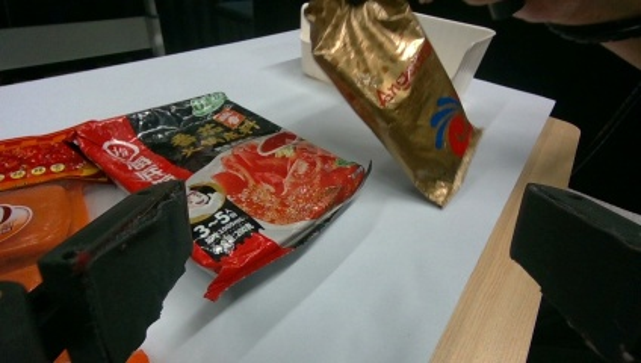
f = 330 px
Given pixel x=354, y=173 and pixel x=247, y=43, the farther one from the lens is pixel x=247, y=43.
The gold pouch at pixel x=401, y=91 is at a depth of 23.8cm.
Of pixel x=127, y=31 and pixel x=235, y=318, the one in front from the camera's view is pixel x=235, y=318.
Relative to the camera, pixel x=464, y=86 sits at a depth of 43.3cm.
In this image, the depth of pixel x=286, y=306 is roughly 18.7cm.
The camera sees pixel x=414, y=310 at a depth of 19.2cm.
